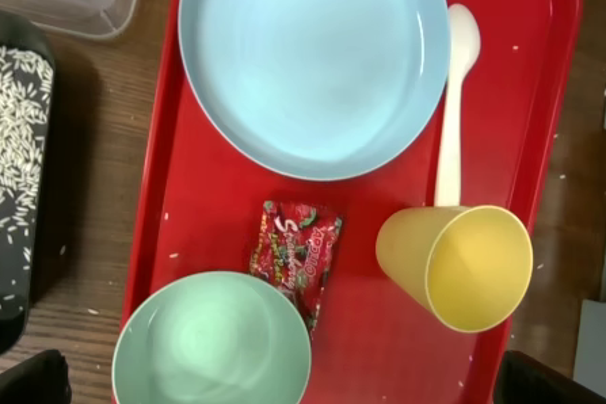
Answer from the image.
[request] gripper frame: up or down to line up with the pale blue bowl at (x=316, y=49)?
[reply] up
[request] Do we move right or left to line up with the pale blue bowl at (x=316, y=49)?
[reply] right
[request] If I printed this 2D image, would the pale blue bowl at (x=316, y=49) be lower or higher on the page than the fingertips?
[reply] higher
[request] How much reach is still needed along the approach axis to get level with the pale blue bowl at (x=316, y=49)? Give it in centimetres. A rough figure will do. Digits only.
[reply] 25
